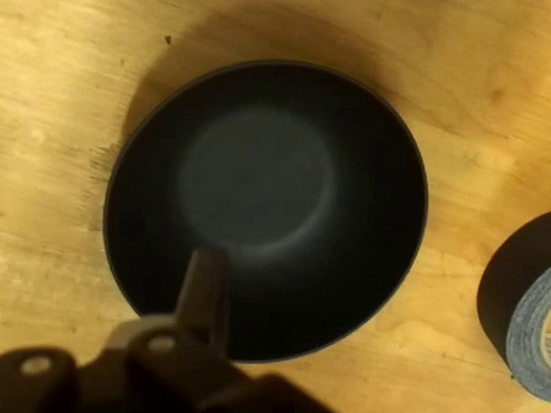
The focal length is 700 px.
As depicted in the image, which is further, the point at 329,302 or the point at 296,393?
the point at 329,302

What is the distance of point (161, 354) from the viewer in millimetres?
113

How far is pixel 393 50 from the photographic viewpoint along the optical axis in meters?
0.402

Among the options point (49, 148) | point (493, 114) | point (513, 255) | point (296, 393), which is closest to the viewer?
point (296, 393)

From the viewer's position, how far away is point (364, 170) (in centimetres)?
40.2

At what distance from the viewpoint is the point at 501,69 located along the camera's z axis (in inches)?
16.36

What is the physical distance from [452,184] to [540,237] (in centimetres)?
6.6

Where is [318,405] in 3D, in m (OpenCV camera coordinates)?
(0.006, 0.026, 0.093)

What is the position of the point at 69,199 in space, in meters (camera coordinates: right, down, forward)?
(-0.121, -0.004, 0.415)

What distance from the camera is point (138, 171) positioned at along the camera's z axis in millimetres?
368

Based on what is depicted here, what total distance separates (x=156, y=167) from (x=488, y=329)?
24.9cm

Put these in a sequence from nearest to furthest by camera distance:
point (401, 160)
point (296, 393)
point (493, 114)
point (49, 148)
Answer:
point (296, 393), point (401, 160), point (49, 148), point (493, 114)

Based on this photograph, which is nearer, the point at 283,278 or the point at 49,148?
the point at 49,148

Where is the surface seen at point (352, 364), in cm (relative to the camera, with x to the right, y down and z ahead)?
(5.4, 11.1, 49.7)

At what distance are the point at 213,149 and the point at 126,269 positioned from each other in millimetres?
86

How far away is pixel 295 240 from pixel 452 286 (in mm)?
122

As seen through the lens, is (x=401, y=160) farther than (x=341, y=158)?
No

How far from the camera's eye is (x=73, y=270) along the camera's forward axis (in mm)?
435

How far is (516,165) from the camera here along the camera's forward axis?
1.459 ft

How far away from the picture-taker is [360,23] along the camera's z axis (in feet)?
1.288

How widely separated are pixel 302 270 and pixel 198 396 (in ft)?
1.104

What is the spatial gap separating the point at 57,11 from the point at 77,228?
128mm

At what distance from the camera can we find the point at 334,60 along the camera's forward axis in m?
0.400
